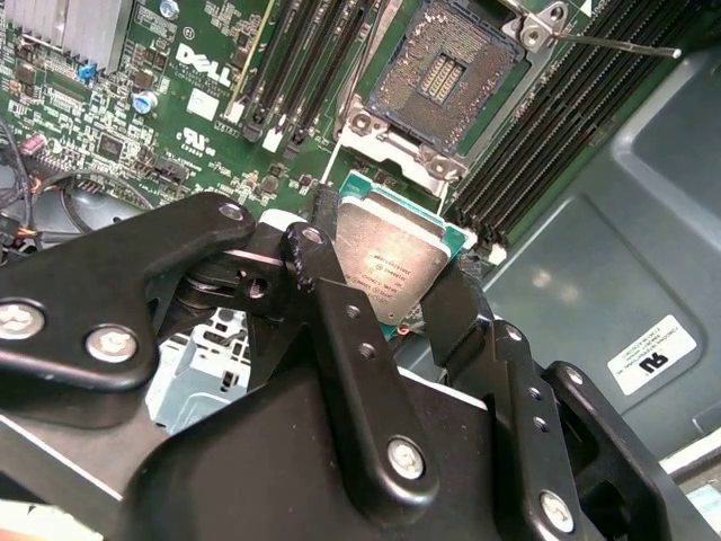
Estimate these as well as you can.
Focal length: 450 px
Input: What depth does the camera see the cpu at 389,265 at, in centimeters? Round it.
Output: 15 cm
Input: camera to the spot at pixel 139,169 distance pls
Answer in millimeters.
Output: 238 mm
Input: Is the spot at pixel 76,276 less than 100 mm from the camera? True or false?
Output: True
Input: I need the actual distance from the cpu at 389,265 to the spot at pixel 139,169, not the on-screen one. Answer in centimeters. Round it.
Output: 17 cm
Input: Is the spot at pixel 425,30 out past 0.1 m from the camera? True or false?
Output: True
